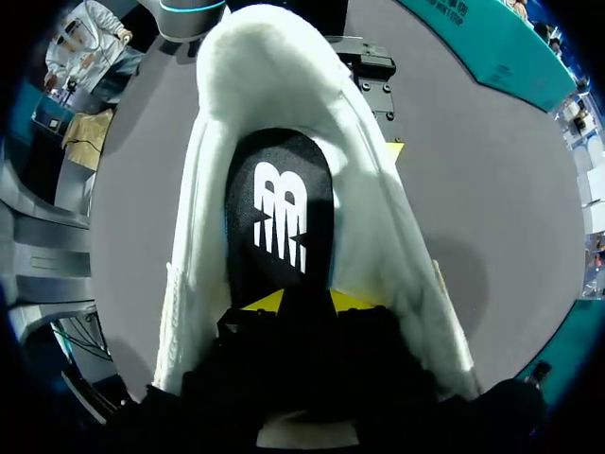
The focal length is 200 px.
What's the depth to the spot at (x=186, y=173)? Round it.

Around 7 centimetres.

Which of the spot at (x=447, y=253) and the spot at (x=167, y=200) is the camera farther from?

The spot at (x=167, y=200).

Which is farther away in this picture, the spot at (x=156, y=164) or the spot at (x=388, y=78)?

The spot at (x=156, y=164).

Compute the depth of the spot at (x=356, y=70) in camera coordinates. Round it.

Around 10 centimetres.

How far into the scene is the spot at (x=168, y=115), counting from the camera? Round it.

Around 18 centimetres.

